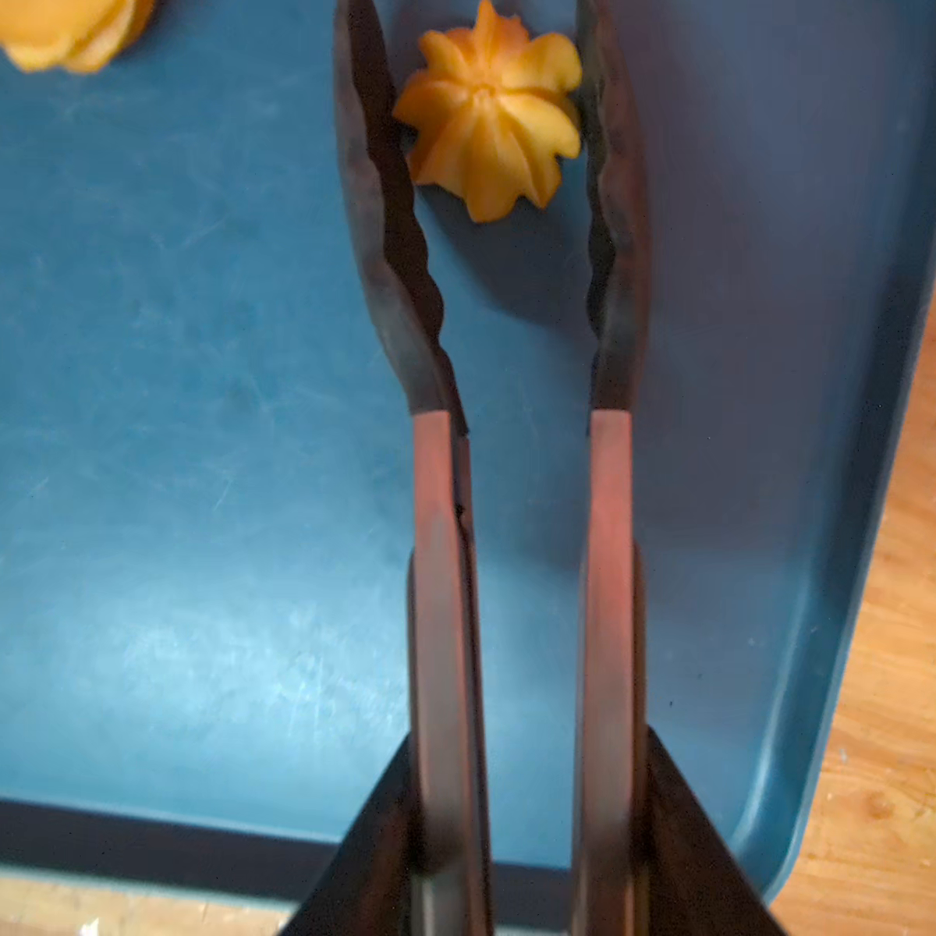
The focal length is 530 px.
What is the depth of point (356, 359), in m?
0.134
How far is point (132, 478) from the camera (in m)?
0.133
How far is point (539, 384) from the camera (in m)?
0.137
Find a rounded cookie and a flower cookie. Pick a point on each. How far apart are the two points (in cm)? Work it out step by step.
Rounded cookie: at (41, 33), depth ~ 10.8 cm
Flower cookie: at (491, 112), depth ~ 11.3 cm
Offset in the image plane ~ 9.3 cm
Depth offset = 11.3 - 10.8 = 0.5 cm
Distance = sqrt(offset in the image plane**2 + depth offset**2) = sqrt(9.3**2 + 0.5**2) = 9.3 cm
